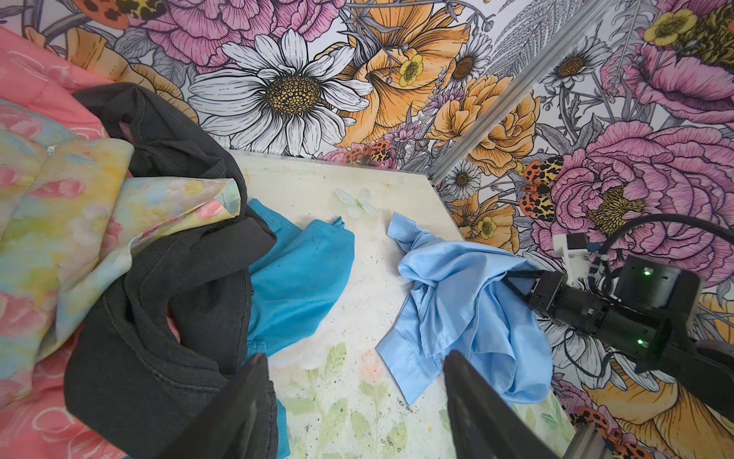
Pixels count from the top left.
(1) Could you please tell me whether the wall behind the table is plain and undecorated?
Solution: No, it isn't.
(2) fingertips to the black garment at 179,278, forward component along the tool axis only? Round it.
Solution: Roughly 12 centimetres
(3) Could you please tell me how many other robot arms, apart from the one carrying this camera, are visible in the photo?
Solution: One other arm
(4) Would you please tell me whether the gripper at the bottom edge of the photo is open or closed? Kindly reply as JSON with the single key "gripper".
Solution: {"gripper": "open"}
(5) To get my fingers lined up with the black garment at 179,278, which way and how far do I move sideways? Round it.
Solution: Left by 16 centimetres
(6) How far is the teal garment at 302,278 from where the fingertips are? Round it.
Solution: Roughly 32 centimetres
